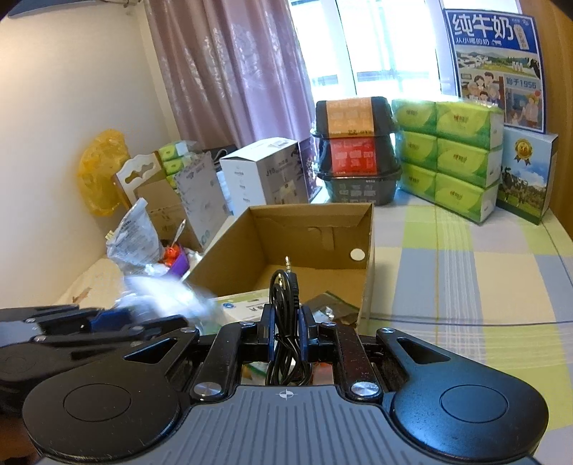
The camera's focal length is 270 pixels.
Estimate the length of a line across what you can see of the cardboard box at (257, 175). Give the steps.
Actual size ≈ 17.7 cm
Opposite edges: (226, 181), (301, 168)
Size in pixels = √((301 - 226)² + (181 - 168)²) = 76 px
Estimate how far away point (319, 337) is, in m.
0.10
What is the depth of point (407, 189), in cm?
64.1
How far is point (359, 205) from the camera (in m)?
0.38
